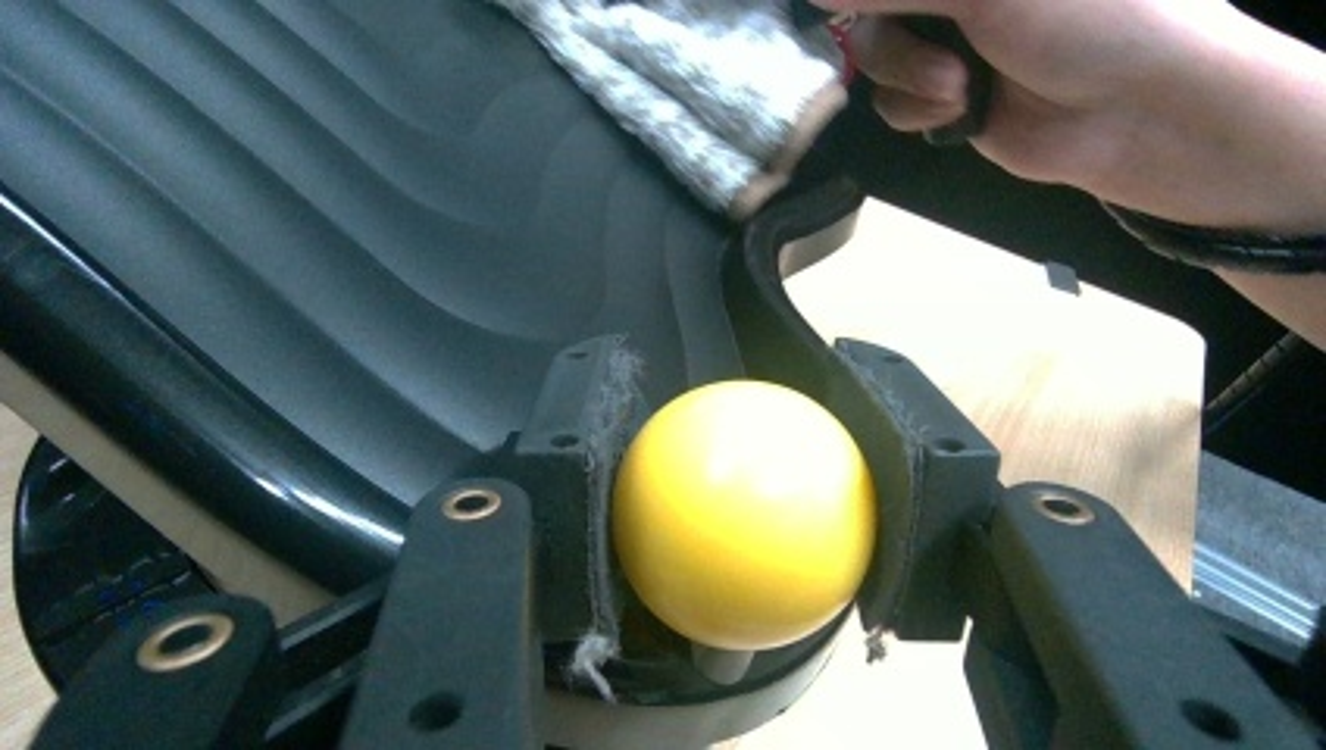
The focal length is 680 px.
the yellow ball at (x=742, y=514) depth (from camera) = 7.1 cm
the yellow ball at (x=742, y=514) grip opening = 3.0 cm
